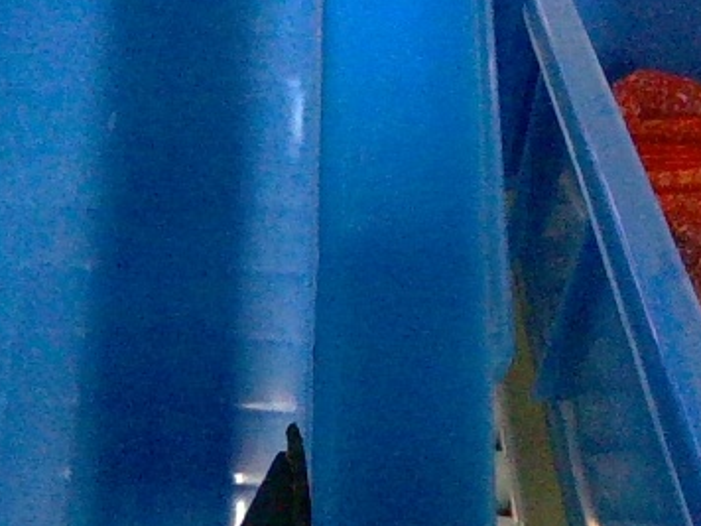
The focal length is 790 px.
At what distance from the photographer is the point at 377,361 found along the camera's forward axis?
68mm

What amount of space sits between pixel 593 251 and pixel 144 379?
0.564ft

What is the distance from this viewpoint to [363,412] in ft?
0.222

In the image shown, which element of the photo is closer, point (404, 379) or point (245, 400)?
point (404, 379)

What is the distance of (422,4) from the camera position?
7.9 centimetres

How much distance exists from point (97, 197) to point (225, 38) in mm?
68

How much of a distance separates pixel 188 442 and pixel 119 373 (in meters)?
0.029

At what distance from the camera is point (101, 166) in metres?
0.243

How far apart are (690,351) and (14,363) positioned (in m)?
0.197

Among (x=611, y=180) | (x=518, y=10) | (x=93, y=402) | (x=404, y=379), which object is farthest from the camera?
(x=518, y=10)

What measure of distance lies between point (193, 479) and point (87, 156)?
4.17 inches

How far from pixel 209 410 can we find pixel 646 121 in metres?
0.303

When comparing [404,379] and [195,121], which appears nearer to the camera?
[404,379]

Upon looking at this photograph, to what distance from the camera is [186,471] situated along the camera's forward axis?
227mm

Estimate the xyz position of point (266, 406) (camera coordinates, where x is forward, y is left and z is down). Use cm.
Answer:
(25.1, 2.7, 4.6)

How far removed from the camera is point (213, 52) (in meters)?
0.257

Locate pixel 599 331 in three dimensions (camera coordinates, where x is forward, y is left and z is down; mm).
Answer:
(315, -95, 27)

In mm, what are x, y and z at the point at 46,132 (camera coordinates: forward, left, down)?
(247, 98, -42)

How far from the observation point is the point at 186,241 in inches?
9.55

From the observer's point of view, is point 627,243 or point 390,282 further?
point 627,243

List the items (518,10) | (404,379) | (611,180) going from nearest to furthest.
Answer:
(404,379) → (611,180) → (518,10)

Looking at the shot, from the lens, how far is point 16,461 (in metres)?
0.209

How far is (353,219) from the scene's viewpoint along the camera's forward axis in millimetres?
72
